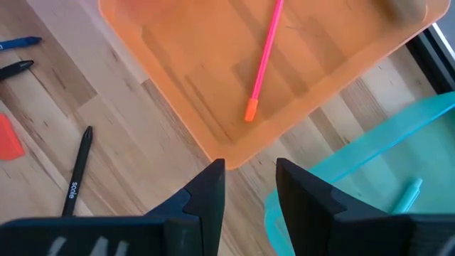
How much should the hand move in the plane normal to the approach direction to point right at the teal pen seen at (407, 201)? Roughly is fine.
right 0.20 m, then down 0.12 m
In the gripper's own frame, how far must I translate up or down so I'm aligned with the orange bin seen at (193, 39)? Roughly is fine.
up 0.06 m
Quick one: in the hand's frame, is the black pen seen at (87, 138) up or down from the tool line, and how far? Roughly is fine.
down 0.04 m
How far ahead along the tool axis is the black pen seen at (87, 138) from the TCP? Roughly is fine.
0.14 m
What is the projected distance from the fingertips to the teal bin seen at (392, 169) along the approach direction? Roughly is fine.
0.15 m
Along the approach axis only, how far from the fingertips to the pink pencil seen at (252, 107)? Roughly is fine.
0.15 m
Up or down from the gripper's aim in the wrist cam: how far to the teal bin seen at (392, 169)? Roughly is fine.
down 0.09 m
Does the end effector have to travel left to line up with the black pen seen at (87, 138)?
yes
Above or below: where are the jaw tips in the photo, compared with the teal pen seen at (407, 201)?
above
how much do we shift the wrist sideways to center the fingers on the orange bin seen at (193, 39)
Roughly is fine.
left 0.05 m
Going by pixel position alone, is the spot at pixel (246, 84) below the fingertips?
no
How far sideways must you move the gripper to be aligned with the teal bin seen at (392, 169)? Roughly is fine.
right 0.18 m
